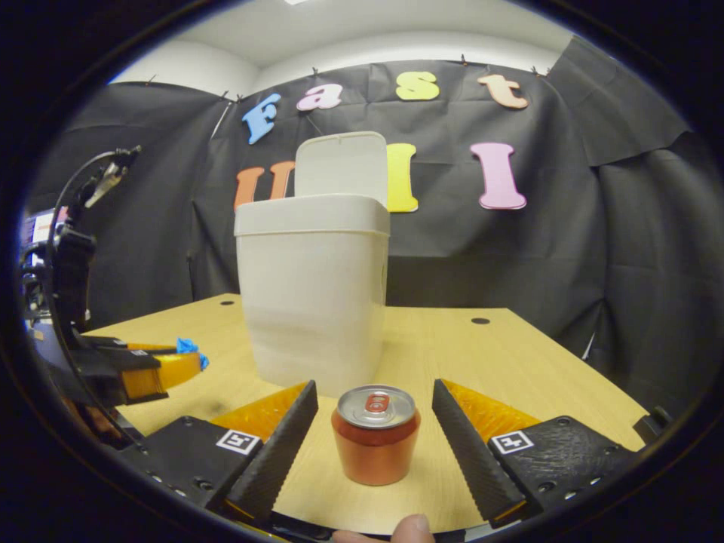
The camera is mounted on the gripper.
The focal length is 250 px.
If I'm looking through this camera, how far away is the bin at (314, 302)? 274 mm
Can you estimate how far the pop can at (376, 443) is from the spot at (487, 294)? 733 mm
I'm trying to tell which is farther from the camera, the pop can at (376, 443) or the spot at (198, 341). the spot at (198, 341)
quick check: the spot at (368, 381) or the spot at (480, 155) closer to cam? the spot at (368, 381)
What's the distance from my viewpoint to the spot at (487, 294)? 724 mm
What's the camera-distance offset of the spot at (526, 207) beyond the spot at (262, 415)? 550 mm
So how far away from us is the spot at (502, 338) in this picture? 456 mm
